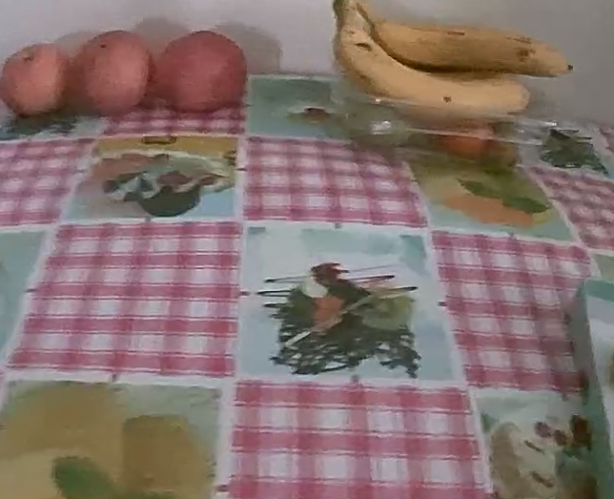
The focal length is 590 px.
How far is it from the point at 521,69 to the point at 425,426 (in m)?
0.339

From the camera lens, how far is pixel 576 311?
337mm

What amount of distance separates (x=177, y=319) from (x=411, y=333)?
13.2 cm

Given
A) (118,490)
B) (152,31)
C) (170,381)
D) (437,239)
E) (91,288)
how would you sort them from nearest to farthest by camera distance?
(118,490), (170,381), (91,288), (437,239), (152,31)

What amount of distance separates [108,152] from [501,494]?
0.368 meters

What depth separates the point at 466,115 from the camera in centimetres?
44.2

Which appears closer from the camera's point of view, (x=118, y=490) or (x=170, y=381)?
(x=118, y=490)

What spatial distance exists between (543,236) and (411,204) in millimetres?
101

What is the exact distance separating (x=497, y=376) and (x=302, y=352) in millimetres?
111

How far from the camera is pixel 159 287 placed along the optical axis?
338 millimetres

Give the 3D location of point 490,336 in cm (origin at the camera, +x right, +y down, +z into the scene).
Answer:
(11.0, 4.6, 33.6)

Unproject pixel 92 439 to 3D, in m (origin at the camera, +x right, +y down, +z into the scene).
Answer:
(-0.101, 0.089, 0.255)

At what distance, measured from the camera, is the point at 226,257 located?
0.362m

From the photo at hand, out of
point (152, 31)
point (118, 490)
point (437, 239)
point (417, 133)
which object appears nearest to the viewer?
point (118, 490)

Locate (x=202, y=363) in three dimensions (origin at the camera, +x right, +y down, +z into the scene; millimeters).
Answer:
(-54, 59, 298)

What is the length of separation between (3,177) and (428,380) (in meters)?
0.344

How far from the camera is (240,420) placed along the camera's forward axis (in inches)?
10.74

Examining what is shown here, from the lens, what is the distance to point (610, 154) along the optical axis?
1.820 feet

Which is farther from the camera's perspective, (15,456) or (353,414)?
(353,414)

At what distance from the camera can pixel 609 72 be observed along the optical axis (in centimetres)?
58.0

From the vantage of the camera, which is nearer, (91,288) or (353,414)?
(353,414)

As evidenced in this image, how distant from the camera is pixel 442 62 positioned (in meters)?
0.468

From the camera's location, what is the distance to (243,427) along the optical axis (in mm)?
270
